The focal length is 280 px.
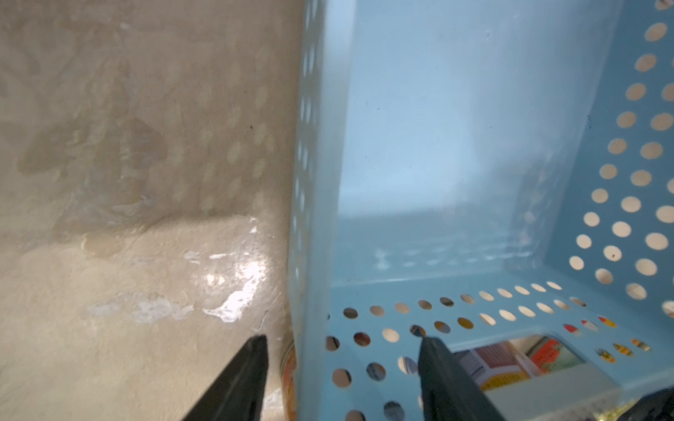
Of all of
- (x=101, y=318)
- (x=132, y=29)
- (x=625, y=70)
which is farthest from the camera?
(x=625, y=70)

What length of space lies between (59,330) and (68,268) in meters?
0.028

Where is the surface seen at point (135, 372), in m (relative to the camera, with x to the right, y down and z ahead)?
(-0.097, 0.073, 0.146)

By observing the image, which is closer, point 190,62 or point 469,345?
point 190,62

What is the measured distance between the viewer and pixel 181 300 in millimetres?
141

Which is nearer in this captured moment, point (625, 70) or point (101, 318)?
point (101, 318)

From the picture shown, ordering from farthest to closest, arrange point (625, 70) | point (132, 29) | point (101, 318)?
point (625, 70), point (101, 318), point (132, 29)

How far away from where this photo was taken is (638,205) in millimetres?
158

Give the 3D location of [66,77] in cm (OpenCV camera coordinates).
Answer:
(-9.6, -4.5, 10.2)

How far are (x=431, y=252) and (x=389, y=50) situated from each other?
0.111 meters

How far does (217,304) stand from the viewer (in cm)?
14.7

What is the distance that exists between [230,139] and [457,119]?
117 mm

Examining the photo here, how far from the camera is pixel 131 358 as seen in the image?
0.143 metres

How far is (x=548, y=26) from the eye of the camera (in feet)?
0.483

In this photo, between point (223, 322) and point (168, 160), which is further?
point (223, 322)

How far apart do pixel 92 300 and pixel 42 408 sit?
0.182 feet

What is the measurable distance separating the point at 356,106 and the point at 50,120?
0.384ft

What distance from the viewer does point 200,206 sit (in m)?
0.129

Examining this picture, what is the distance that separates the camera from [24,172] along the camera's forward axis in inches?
4.26

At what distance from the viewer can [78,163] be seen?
11.2cm

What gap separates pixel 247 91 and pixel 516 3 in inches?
5.67

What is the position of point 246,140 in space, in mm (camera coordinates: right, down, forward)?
(-40, -29, 125)

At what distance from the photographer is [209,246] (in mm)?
136
